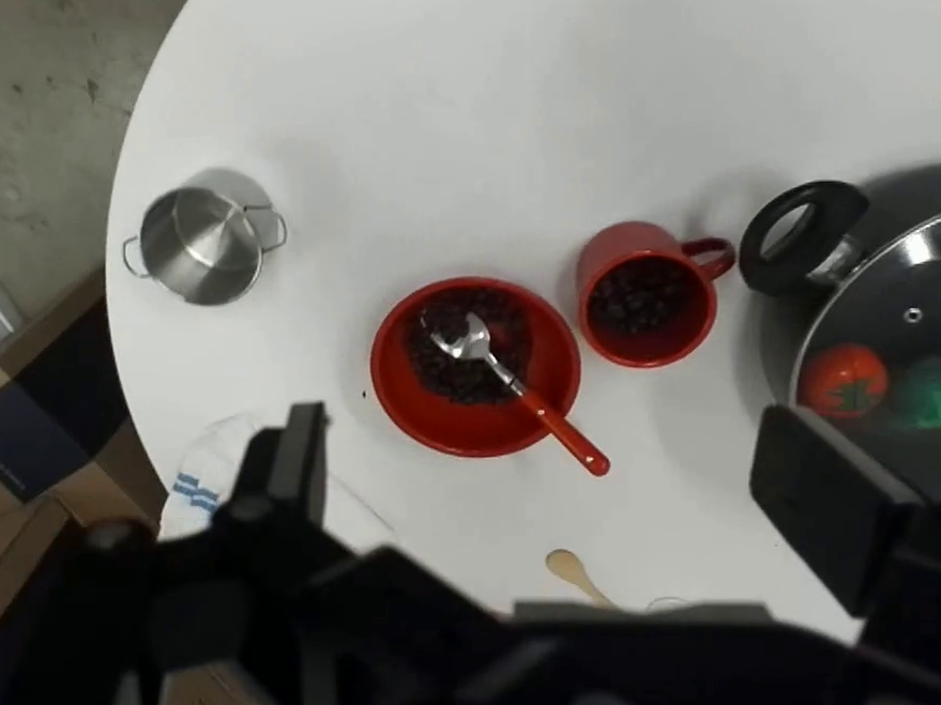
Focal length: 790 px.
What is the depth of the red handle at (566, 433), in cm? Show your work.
Real size ≈ 8.8 cm
Endpoints: (524, 390), (606, 473)
Apparent size = √((606 - 524)² + (473 - 390)²) = 117 px
Distance from the camera = focal length · real size / apparent size = 790 · 8.8 / 117 = 59.4 cm
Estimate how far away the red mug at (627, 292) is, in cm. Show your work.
Real size ≈ 9.5 cm
Endpoints: (576, 281), (715, 311)
Apparent size = √((715 - 576)² + (311 - 281)²) = 142 px
Distance from the camera = focal length · real size / apparent size = 790 · 9.5 / 142 = 52.9 cm
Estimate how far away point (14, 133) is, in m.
1.53
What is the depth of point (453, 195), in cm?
60.9
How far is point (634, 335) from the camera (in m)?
0.59
